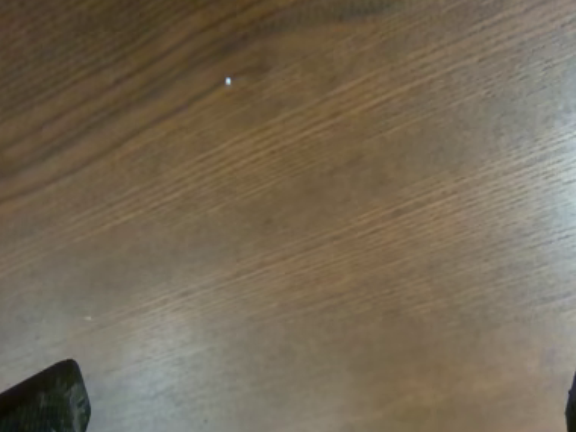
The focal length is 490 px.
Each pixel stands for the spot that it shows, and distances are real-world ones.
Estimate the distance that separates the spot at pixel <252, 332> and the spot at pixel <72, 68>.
Approximately 13.8 centimetres

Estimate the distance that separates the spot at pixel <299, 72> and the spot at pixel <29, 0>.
Approximately 9.6 centimetres

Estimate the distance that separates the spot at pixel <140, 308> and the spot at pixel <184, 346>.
Approximately 3.0 centimetres

